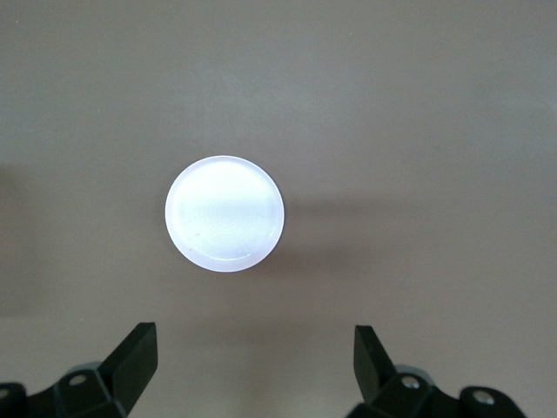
point (90, 69) depth estimate (metres):
0.499
farther of point (149, 75) and point (89, 403):
point (149, 75)
camera depth of point (149, 138) (metres):
0.519
farthest of point (484, 84) and point (484, 372):
point (484, 372)
distance from camera to point (405, 168) (metres):
0.534
true distance point (149, 138) to point (405, 168) (metres):
0.403
